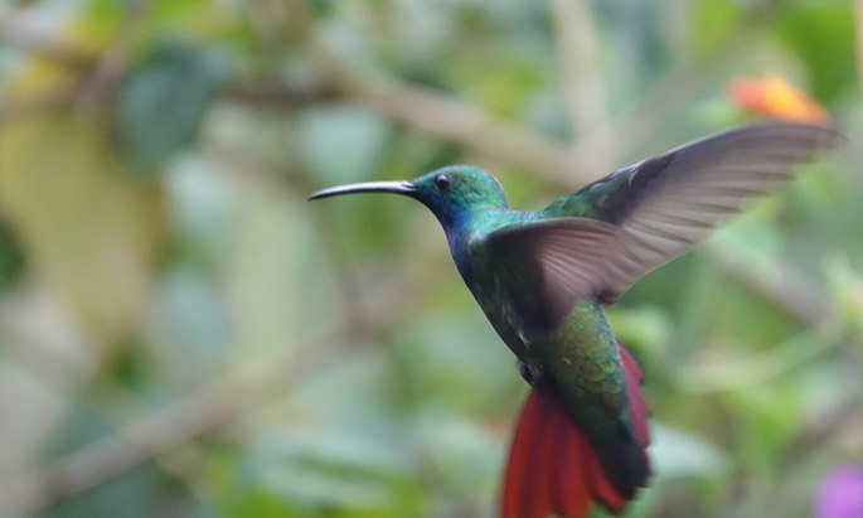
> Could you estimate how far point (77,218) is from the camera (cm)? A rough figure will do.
Approximately 74 cm
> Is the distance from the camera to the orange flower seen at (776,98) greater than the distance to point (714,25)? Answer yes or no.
No
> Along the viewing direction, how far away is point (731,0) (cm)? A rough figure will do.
Approximately 80 cm
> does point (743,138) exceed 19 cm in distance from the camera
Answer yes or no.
Yes
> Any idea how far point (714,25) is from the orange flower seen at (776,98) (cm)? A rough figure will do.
Approximately 21 cm
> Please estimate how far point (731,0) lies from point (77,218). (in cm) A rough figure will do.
Approximately 25 cm
